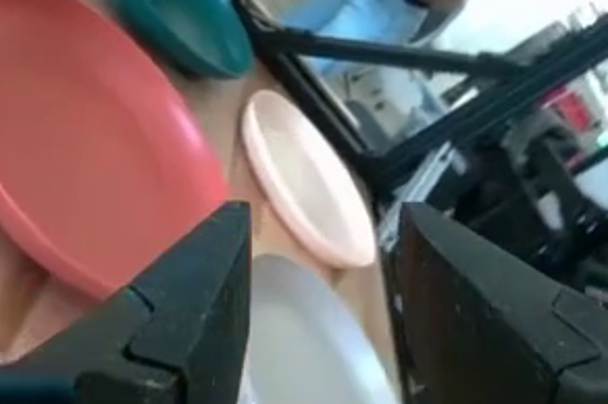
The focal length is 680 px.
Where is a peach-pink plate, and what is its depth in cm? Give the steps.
Pixel: (313, 192)
Opposite edges: (251, 99), (361, 265)
Size in pixels = √((361 − 251)² + (265 − 99)²) = 199 px
Physical size ≈ 18.0 cm
Distance from the camera = focal length × physical size ÷ size in pixels = 680 × 18.0 ÷ 199 = 61.5 cm
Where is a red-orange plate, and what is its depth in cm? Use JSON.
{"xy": [90, 165], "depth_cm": 37.1}
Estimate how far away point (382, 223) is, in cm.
79.0
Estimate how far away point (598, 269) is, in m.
0.824
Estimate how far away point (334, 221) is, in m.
0.654
